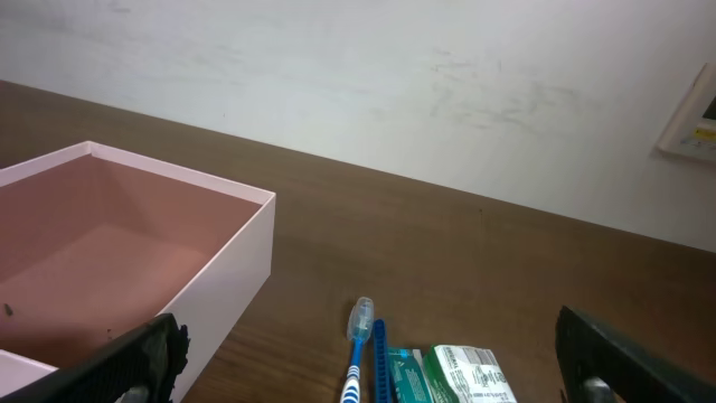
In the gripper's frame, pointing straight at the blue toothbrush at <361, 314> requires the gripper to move down.
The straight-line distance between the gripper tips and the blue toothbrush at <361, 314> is 22.6 cm.
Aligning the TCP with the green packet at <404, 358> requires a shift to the right.
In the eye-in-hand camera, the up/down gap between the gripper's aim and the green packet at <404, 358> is 16.7 cm down.
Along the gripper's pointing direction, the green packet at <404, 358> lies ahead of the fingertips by 14.2 cm.
